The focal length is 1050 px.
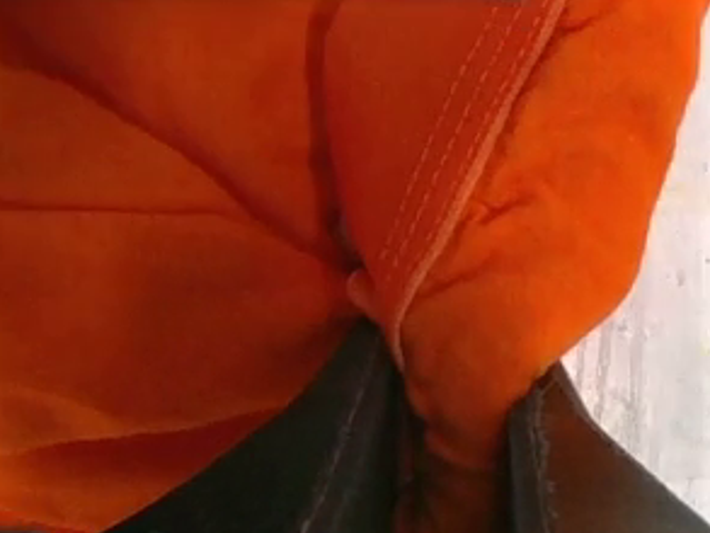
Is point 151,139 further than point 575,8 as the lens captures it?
Yes

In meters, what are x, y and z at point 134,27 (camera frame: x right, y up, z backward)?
(-0.027, 0.030, -0.137)

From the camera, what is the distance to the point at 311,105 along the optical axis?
138 millimetres

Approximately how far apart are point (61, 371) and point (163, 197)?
0.081 ft

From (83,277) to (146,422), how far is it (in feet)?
0.064

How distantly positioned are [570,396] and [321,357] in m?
0.038

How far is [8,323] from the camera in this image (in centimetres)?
13.5

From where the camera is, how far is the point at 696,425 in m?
0.169

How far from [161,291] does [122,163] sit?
17mm

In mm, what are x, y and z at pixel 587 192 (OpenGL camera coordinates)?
(27, 8, -118)

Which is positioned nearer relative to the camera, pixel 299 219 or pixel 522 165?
pixel 522 165

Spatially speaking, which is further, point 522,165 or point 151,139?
point 151,139

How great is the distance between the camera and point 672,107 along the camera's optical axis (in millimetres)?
120

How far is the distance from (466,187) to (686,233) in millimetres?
68

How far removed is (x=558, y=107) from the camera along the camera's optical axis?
0.380 feet

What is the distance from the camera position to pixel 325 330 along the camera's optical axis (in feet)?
0.451

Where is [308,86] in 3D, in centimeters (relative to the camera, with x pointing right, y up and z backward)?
(-0.5, 2.4, -13.8)

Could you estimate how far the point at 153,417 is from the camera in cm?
13.5

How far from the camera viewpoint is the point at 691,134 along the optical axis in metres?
0.168

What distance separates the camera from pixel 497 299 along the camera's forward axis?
0.115 m
